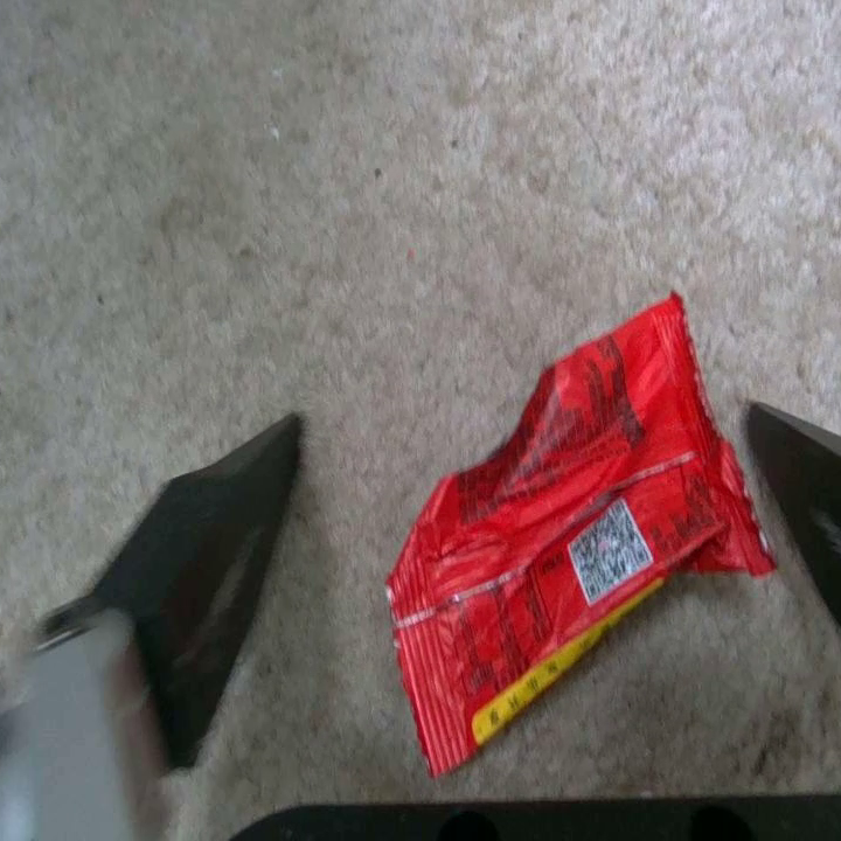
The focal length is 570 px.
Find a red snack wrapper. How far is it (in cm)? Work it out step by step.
Location: (571, 527)
Endpoints: (394, 635), (719, 432)
Size in pixels = sqrt((719 - 394)^2 + (635 - 432)^2) = 383 px
True size ≈ 6.5 cm
Distance = focal length * true size / size in pixels = 570 * 6.5 / 383 = 9.7 cm
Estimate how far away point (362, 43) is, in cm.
14.1
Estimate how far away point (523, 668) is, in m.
0.10
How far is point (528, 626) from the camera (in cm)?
9.6
